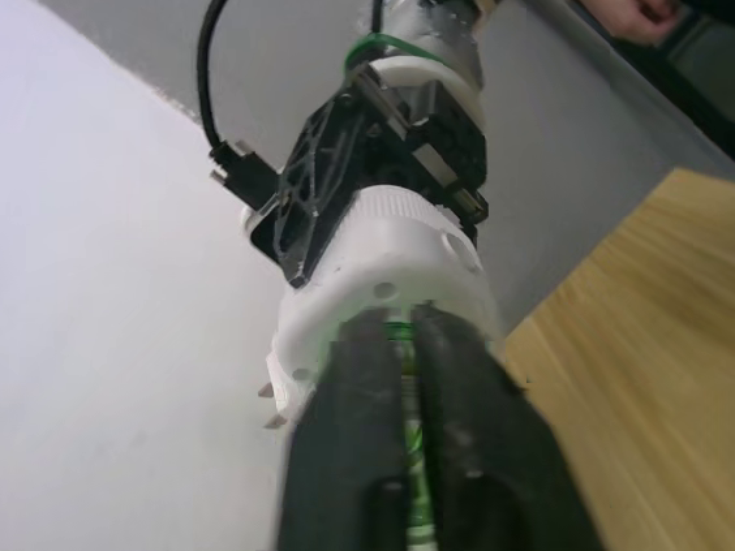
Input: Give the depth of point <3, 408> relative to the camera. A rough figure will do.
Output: 8 inches
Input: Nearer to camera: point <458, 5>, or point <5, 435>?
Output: point <5, 435>
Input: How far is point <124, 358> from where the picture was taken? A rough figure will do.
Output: 10 inches
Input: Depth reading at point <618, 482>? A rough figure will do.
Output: 12 inches
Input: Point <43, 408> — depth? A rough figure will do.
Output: 8 inches
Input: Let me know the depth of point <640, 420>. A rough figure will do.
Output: 13 inches
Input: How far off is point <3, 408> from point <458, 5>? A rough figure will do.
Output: 11 inches
